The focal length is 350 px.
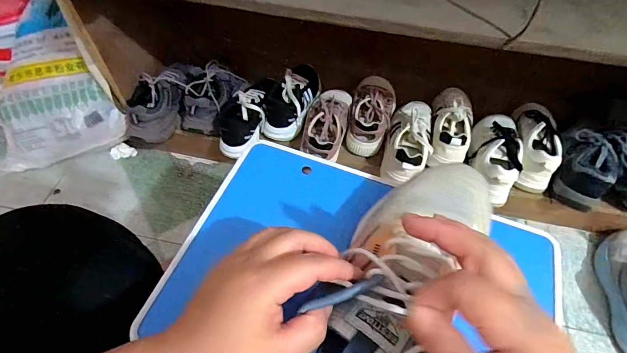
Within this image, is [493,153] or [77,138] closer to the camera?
[493,153]

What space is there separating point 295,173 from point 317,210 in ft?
0.166

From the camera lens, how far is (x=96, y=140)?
2.798 feet

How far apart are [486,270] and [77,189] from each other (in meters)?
0.975

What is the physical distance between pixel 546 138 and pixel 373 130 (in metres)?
0.381

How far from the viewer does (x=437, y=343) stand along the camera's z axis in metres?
0.167

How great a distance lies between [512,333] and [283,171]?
0.906 ft

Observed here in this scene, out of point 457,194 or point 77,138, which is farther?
point 77,138

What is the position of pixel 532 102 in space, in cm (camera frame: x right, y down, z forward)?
(55.0, -18.6, 87.7)

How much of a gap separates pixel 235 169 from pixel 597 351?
825mm

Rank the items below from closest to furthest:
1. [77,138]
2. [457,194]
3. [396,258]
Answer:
[396,258]
[457,194]
[77,138]

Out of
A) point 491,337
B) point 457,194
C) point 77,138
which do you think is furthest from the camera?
point 77,138

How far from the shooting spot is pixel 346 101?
85.9 centimetres

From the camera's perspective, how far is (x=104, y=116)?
0.815 metres

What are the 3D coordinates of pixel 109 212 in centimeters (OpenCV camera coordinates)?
(-49.5, 8.7, 84.6)

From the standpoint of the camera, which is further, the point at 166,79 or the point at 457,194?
the point at 166,79

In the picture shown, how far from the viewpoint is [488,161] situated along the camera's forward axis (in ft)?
2.415

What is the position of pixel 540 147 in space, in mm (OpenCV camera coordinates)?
(494, -62, 760)

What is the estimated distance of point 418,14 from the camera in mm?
583

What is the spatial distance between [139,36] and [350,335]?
0.775 m

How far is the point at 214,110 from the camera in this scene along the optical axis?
0.789 metres

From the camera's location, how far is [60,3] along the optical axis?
2.019ft

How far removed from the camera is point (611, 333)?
2.358 feet
